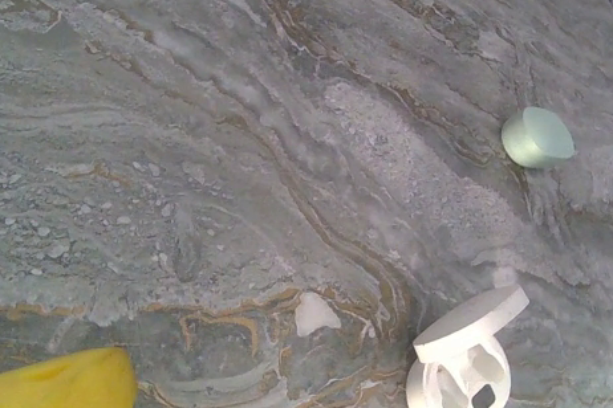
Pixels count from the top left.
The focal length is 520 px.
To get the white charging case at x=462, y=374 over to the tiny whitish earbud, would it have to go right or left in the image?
left

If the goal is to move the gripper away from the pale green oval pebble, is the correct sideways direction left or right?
left

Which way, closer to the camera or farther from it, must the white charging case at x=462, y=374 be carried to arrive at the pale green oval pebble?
farther

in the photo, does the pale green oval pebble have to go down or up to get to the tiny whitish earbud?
down

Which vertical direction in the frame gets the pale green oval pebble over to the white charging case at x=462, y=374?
down

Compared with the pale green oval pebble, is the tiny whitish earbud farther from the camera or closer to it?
closer

